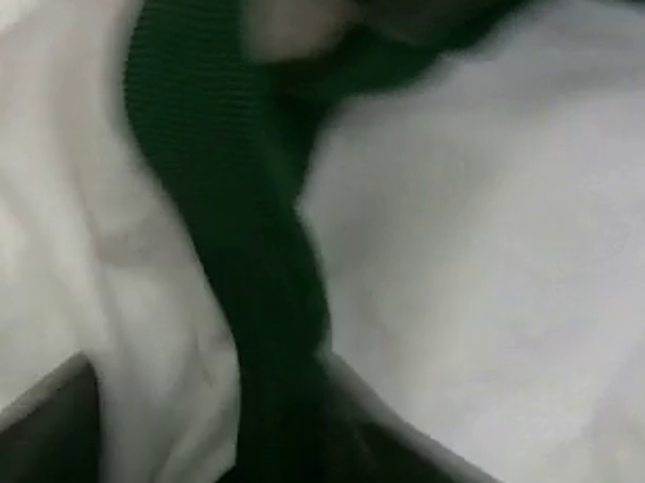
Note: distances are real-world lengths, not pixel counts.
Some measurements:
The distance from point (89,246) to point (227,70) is 4 centimetres.
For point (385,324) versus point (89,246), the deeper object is point (385,324).
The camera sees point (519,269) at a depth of 17 centimetres.
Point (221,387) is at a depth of 14 centimetres.
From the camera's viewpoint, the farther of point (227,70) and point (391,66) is point (391,66).
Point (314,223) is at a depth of 17 centimetres.
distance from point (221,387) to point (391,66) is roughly 6 centimetres
